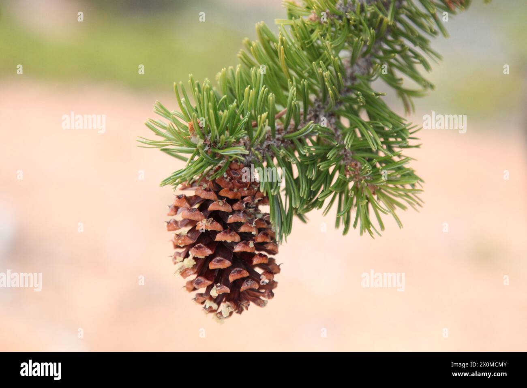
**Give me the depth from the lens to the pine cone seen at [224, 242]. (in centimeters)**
It's 29.9 cm away.

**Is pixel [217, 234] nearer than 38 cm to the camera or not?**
Yes

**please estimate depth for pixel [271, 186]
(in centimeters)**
Maybe 29.8 cm.

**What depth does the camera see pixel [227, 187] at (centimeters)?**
It's roughly 29.5 cm from the lens.

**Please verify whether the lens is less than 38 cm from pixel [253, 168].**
Yes

